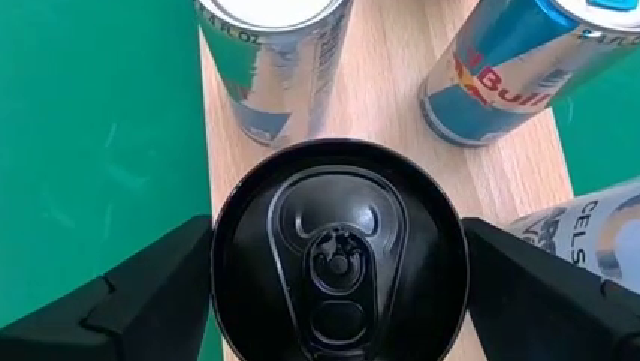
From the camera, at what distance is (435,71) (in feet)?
0.79

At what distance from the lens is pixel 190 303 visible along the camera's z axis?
8.7 centimetres

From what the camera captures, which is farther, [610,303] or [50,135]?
[50,135]

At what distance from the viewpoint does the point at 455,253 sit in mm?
104

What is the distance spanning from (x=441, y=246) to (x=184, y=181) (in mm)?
220

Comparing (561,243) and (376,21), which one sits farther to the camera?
(376,21)

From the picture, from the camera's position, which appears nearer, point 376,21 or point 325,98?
point 325,98

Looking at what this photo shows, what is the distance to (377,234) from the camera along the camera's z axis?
103mm

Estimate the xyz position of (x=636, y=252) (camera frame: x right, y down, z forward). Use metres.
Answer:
(0.084, 0.019, 0.135)

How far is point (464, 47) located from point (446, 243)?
4.96 inches

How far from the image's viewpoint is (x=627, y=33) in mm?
145

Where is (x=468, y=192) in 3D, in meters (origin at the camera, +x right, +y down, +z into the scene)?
(0.077, 0.006, 0.258)

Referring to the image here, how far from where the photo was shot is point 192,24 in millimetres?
316

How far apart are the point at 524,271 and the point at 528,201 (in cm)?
19.1

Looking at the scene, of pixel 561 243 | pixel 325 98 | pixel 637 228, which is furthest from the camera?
pixel 325 98

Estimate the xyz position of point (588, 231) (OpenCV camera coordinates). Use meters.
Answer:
(0.084, 0.016, 0.157)

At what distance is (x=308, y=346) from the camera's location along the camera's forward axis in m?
0.10

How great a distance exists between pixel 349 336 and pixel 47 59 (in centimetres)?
30.1

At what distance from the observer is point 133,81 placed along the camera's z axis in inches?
12.05

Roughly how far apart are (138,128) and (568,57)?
241mm

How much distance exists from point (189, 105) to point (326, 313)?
236 millimetres

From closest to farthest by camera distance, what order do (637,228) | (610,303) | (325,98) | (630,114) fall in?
(610,303)
(637,228)
(325,98)
(630,114)

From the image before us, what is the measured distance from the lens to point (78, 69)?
12.05 inches
